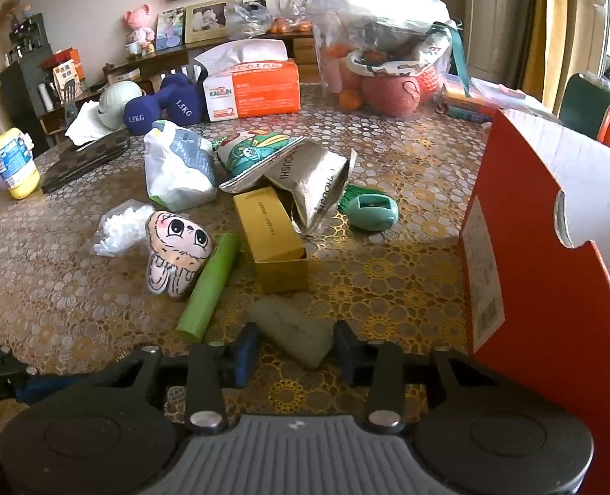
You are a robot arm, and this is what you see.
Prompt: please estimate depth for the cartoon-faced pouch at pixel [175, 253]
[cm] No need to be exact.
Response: 18cm, roughly.

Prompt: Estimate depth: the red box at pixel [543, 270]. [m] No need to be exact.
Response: Depth: 0.09m.

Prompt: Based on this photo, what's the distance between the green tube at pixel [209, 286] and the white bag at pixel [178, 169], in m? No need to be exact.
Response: Roughly 0.11m.

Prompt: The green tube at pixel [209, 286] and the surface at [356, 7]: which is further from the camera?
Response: That's the surface at [356, 7].

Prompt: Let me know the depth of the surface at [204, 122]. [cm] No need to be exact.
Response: 41cm from the camera.

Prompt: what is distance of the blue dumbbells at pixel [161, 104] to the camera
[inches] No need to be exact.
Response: It's roughly 16in from the lens.

